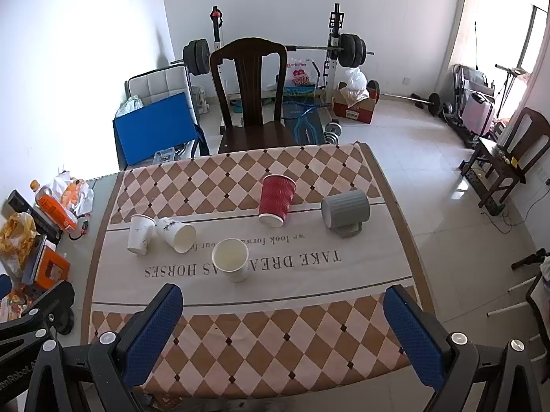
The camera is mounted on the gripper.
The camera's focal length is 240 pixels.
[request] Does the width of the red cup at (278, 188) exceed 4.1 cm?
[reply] yes
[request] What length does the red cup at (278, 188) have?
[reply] approximately 12.9 cm
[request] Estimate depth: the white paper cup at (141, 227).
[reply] approximately 53.8 cm
